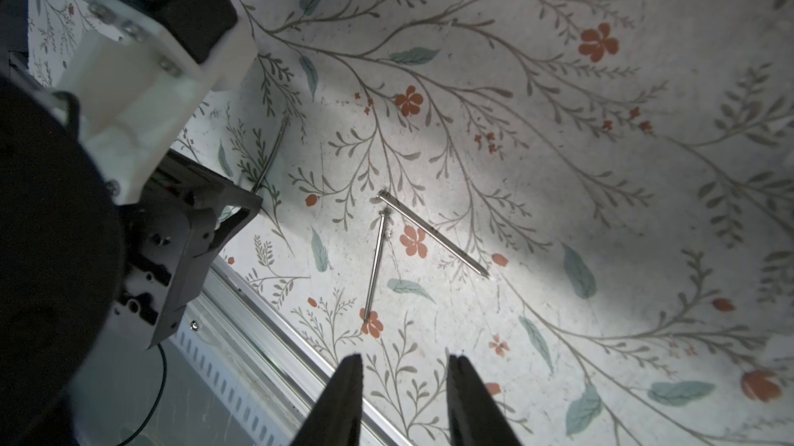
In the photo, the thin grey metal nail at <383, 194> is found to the left of the gripper.
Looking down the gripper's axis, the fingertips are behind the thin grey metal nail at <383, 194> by 10 centimeters.
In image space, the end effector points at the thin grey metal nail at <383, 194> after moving up.
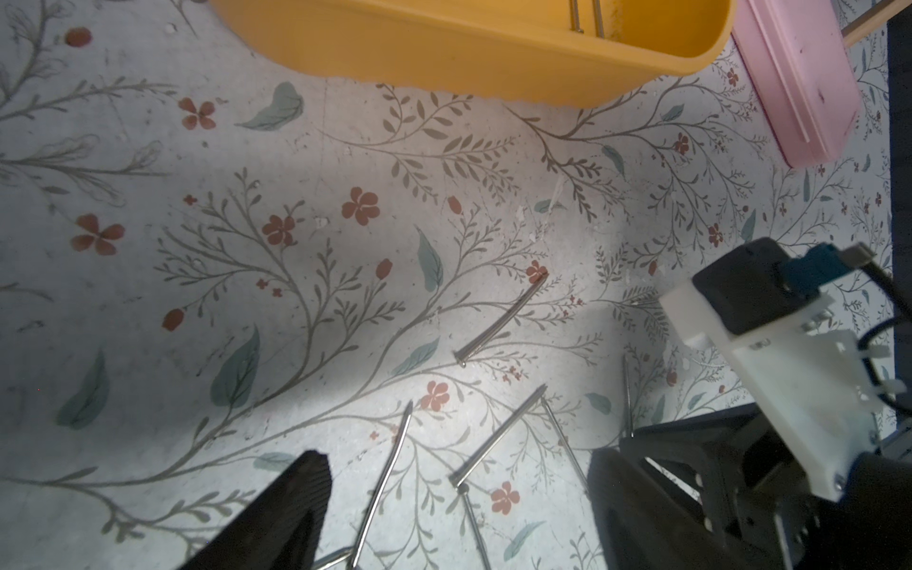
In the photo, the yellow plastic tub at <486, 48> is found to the right of the gripper.
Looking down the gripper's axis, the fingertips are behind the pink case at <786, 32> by 24 centimeters.
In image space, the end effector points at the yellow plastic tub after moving up.
